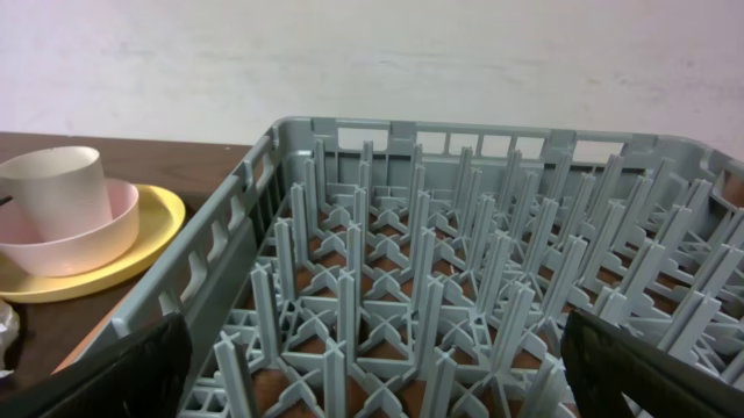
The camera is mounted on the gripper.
[request] Would the hand remain short of the small white cup at pixel (x=52, y=181) following a 110 millimeters forward move along its axis? True or false?
[reply] True
[request] Camera view: the pale pink bowl at pixel (x=63, y=257) left or right of the gripper?
[reply] Left
[request] So is the small white cup at pixel (x=52, y=181) left of the fingers, or right of them?
[reply] Left
[request] How far off is the yellow plate at pixel (x=24, y=288) from whoever took this picture?
[reply] 313 millimeters
